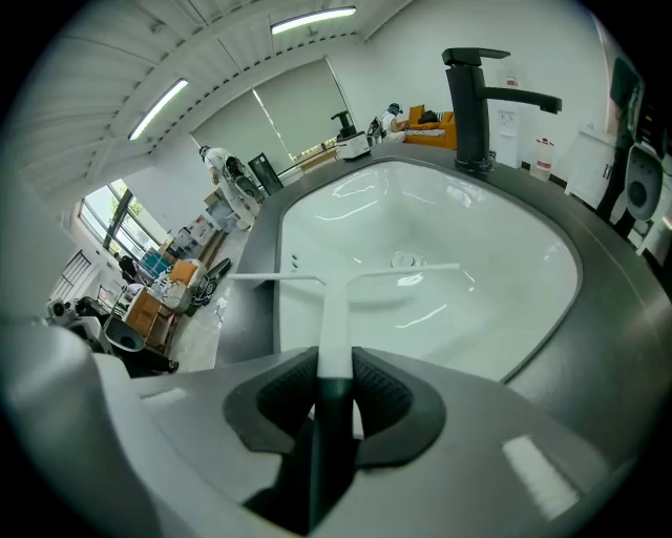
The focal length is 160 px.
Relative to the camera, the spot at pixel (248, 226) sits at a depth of 2.97 meters.
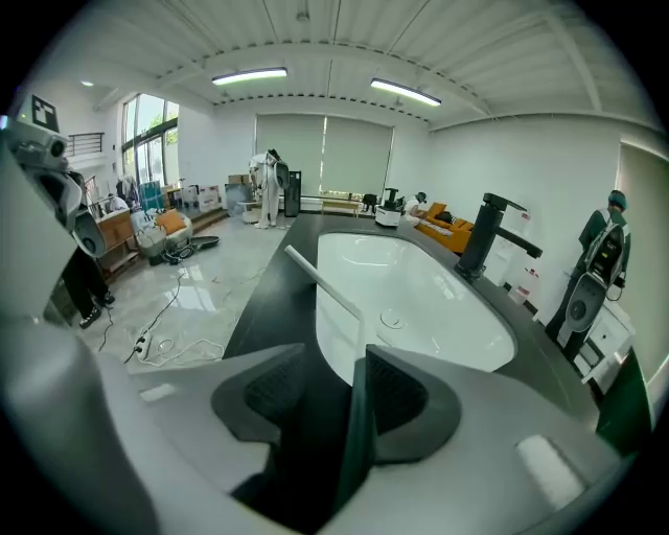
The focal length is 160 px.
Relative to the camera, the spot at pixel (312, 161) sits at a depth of 3.63 meters.
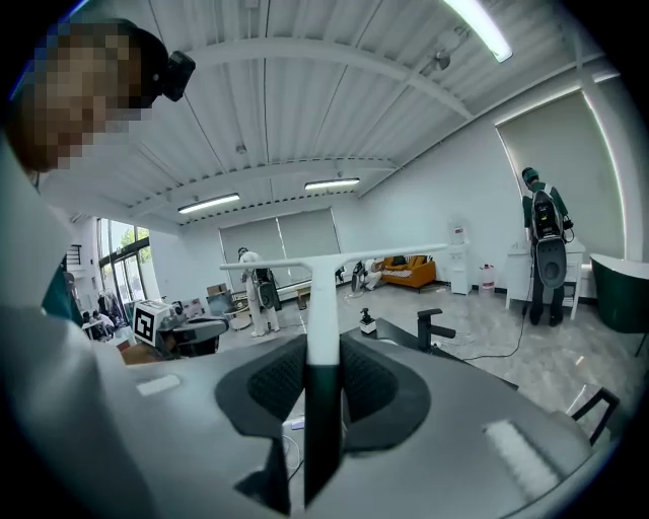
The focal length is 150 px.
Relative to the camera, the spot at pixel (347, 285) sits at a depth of 4.82 meters.
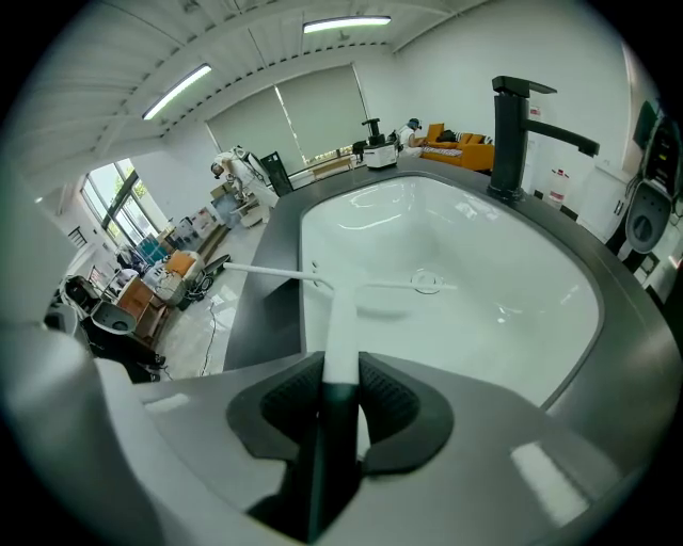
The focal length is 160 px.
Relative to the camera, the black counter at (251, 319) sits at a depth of 0.15 meters.
